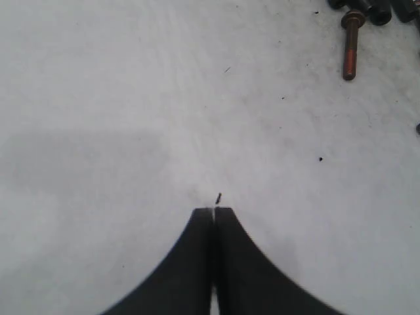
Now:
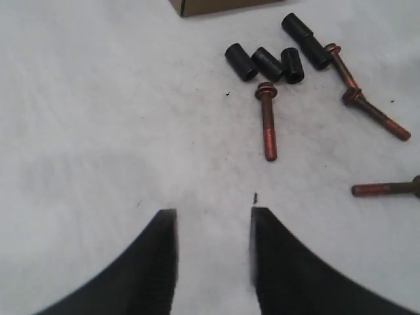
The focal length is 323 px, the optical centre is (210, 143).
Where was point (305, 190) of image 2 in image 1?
[375, 113]
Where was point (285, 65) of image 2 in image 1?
[374, 2]
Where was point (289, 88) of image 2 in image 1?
[373, 28]
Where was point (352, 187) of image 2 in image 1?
[417, 126]
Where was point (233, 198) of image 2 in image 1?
[309, 98]
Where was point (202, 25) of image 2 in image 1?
out of view
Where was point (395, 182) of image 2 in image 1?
out of view
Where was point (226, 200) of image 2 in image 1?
[303, 97]
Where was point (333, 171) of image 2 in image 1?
[402, 107]
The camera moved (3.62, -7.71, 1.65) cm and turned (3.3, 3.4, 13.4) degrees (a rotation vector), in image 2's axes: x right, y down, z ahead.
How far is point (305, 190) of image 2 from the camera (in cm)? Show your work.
In image 1: (375, 113)
Lens distortion: small
Corrected for the turn = (375, 113) rotated by (-3.3, -3.4, -13.4) degrees = (342, 98)
Shift in y = 98 - 190 = -92 px
Pixels from centre = 98 - 143 = -45 px
Depth = (focal length * move down - pixels from centre * move ahead) / shift = (323 * (-7.71) - (-45) * 1.65) / (-92) = (-2490.33 - (-74.25)) / (-92) = -2416.08 / (-92) = 26.3 cm
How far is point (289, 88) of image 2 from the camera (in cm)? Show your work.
In image 1: (373, 28)
Lens distortion: small
Corrected for the turn = (373, 28) rotated by (-3.3, -3.4, -13.4) degrees = (319, 20)
Shift in y = 20 - 88 = -68 px
Pixels from centre = 20 - 143 = -123 px
Depth = (focal length * move down - pixels from centre * move ahead) / shift = (323 * (-7.71) - (-123) * 1.65) / (-68) = (-2490.33 - (-202.95)) / (-68) = -2287.38 / (-68) = 33.6 cm
